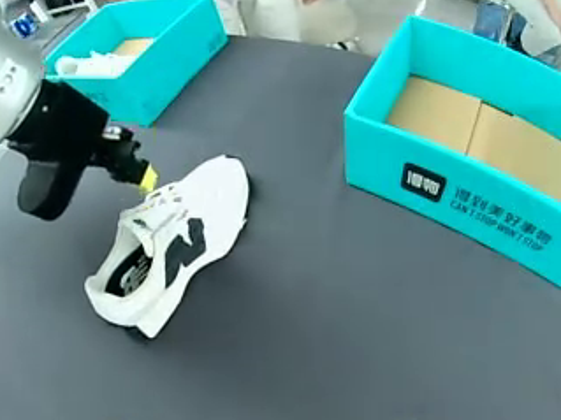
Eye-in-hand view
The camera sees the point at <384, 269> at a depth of 46.6 cm.
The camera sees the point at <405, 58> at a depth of 59.6 cm.
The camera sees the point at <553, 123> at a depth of 52.2 cm.
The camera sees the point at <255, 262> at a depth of 50.0 cm.
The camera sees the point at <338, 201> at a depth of 53.0 cm.
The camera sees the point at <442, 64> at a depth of 59.0 cm.
